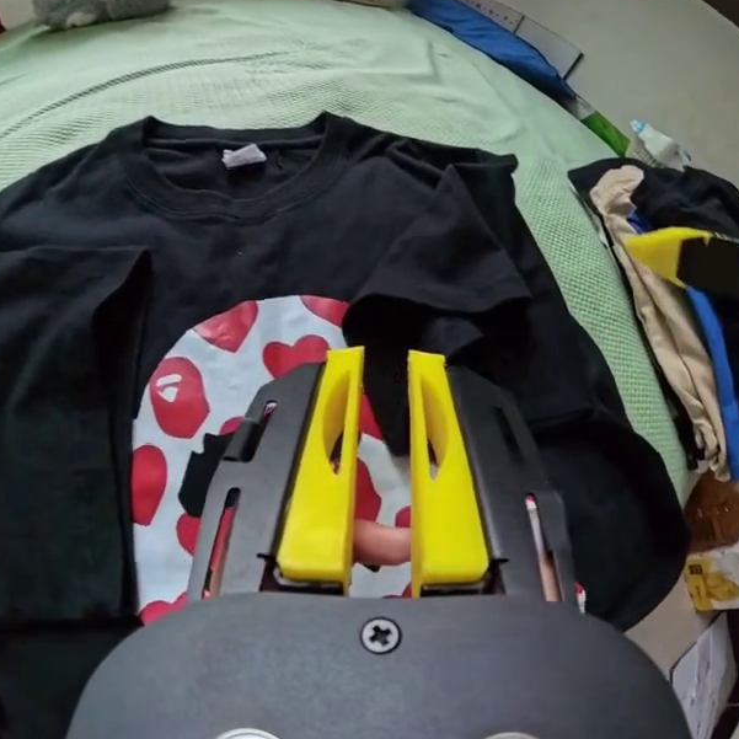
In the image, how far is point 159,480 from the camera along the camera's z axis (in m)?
0.158

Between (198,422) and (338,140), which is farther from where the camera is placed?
(338,140)

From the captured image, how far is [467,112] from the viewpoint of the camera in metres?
0.444

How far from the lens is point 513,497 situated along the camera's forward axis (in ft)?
0.241

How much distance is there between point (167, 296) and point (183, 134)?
0.555 feet

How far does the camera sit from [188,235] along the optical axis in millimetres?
216

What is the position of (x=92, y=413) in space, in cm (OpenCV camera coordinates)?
(-15.4, 2.4, 15.5)

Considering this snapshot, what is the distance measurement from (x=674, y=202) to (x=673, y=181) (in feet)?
0.166

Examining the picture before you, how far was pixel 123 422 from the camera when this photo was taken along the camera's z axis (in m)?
0.161

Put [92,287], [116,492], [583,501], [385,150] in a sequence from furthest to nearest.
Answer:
[385,150] > [583,501] > [92,287] > [116,492]

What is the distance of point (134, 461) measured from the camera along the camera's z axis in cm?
15.7

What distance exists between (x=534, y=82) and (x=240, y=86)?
97.9 centimetres

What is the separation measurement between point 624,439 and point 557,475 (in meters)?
0.072

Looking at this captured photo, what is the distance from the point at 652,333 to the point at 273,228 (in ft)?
1.327

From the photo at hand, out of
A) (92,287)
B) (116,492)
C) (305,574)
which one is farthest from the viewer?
(92,287)

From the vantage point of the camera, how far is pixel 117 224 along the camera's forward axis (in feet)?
0.648

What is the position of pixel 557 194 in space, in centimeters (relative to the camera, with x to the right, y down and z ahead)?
(25.3, -24.0, 39.2)

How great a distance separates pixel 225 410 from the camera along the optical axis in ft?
0.600

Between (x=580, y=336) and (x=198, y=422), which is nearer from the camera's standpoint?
(x=198, y=422)

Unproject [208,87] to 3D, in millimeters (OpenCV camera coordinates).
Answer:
(-196, -334, 304)

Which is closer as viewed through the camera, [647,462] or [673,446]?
[647,462]

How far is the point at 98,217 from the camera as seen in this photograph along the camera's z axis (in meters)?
0.193

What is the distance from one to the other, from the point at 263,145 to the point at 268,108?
82 mm
